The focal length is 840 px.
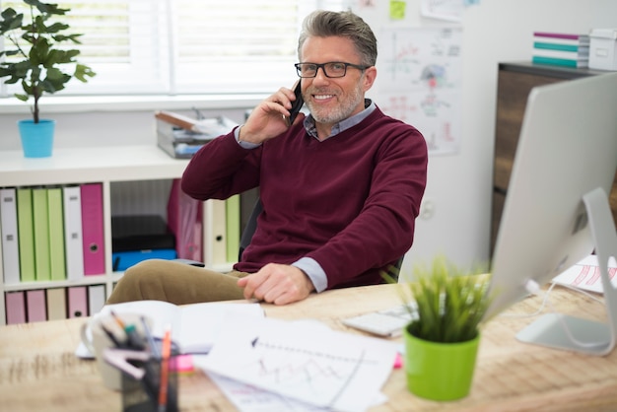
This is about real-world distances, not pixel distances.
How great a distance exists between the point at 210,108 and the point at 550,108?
241 centimetres

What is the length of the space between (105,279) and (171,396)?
6.66 ft

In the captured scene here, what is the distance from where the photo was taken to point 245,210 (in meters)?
3.23

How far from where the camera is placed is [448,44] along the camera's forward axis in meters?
3.69

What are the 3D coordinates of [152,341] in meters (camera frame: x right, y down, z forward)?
(-0.23, 0.20, 1.24)

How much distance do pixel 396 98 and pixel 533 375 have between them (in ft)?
7.86

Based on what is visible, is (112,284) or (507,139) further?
(507,139)

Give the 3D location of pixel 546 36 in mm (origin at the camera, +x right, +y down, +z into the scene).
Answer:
(1021, -725, 3617)

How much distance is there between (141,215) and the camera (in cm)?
344

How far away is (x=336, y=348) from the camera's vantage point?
140 cm

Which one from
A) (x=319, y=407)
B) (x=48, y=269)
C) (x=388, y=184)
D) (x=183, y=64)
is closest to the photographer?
(x=319, y=407)

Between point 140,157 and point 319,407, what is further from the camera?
point 140,157

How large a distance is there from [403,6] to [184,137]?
1125mm

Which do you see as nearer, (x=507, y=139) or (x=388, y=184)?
(x=388, y=184)

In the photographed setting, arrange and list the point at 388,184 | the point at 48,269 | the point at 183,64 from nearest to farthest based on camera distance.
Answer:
1. the point at 388,184
2. the point at 48,269
3. the point at 183,64

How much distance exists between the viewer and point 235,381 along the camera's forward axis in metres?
1.31

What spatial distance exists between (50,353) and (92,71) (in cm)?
189

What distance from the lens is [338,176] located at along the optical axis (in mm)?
2219

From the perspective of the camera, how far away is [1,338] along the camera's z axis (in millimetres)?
1502

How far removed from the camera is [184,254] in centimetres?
321

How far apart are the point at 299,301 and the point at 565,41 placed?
2.31 metres

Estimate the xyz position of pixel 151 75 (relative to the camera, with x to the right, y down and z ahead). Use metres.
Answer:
(-0.66, -0.55, 3.54)

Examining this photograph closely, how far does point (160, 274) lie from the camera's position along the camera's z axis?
6.20 ft
